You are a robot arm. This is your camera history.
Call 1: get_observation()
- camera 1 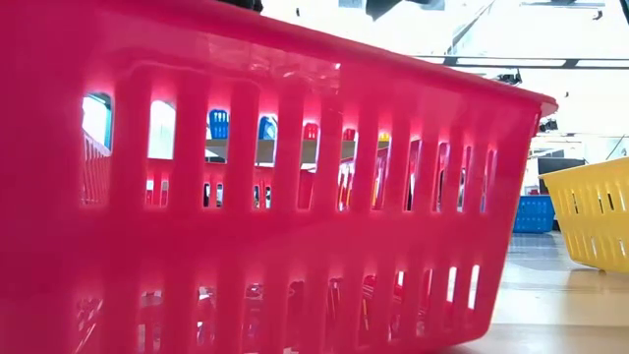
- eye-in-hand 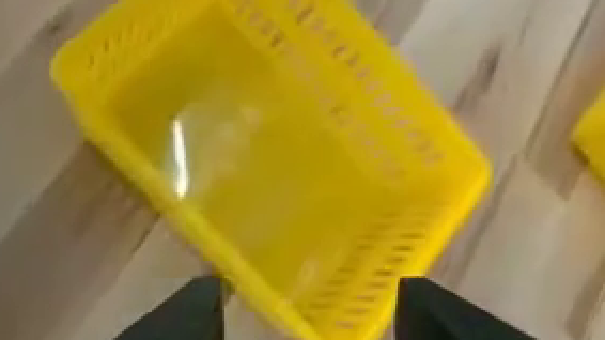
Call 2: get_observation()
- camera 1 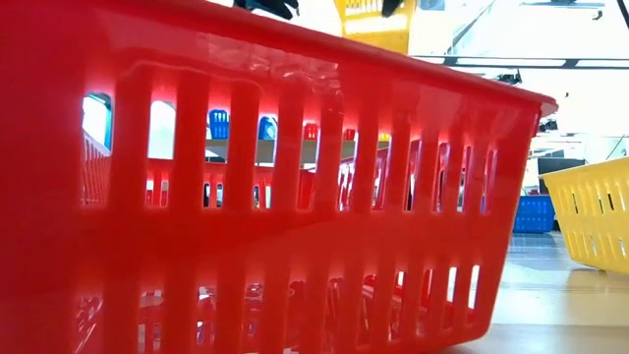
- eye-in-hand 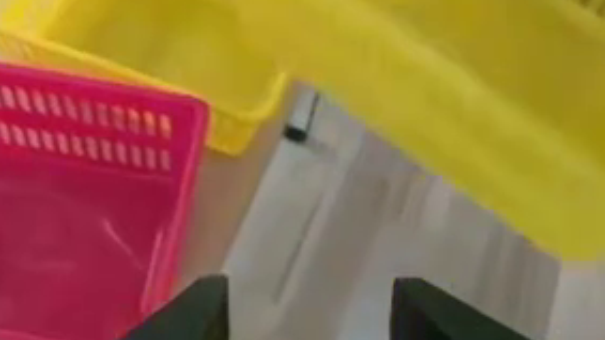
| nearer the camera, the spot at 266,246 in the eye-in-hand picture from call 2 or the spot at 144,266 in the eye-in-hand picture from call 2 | the spot at 144,266 in the eye-in-hand picture from call 2 |
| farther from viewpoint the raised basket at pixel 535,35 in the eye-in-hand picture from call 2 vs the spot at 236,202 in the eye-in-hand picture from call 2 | the spot at 236,202 in the eye-in-hand picture from call 2 |
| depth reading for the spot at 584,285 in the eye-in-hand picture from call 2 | 50.7cm |
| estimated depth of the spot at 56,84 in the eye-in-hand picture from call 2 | 29.4cm |
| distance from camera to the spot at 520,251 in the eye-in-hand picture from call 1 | 37.7cm |
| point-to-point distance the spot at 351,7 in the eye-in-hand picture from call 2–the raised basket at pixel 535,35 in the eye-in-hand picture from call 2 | 10.9cm |
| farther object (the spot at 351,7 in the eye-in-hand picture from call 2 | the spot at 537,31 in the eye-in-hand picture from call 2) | the spot at 537,31 in the eye-in-hand picture from call 2 |
